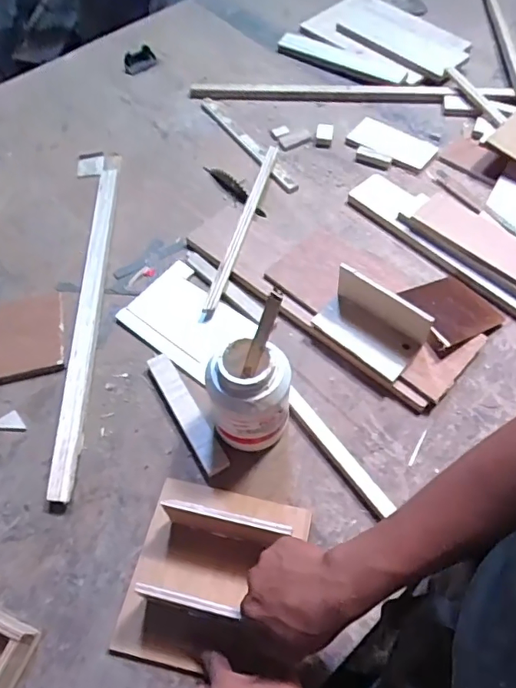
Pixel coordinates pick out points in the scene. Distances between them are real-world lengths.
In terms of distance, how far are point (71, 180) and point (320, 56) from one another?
647mm

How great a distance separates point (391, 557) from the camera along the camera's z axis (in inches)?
14.96

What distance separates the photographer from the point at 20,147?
1021 mm

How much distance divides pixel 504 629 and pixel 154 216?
79.0cm

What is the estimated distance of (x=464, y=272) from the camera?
0.77 m

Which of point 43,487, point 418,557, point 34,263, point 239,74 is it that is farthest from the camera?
point 239,74

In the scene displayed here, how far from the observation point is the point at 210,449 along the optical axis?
2.077 ft

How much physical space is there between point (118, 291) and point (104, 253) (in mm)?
75

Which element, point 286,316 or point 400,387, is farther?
point 286,316

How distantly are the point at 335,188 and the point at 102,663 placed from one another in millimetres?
800

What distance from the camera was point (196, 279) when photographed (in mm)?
804

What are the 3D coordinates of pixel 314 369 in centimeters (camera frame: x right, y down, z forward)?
(8.1, 3.7, 71.1)

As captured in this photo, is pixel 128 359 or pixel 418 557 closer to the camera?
pixel 418 557

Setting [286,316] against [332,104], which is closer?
[286,316]

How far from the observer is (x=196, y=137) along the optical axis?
1006 mm

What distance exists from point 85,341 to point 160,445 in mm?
198

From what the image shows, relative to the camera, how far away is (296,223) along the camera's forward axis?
0.86 m

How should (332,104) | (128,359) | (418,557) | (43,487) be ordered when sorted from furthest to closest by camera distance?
(332,104) > (128,359) > (43,487) > (418,557)

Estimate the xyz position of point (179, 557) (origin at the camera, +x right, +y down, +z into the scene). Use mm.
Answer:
(-91, 247, 575)

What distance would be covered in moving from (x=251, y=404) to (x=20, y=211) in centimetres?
65.5

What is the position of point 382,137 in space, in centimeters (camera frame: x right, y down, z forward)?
(25.1, -41.5, 99.7)

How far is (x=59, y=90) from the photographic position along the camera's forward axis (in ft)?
3.65

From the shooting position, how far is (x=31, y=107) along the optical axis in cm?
109.2
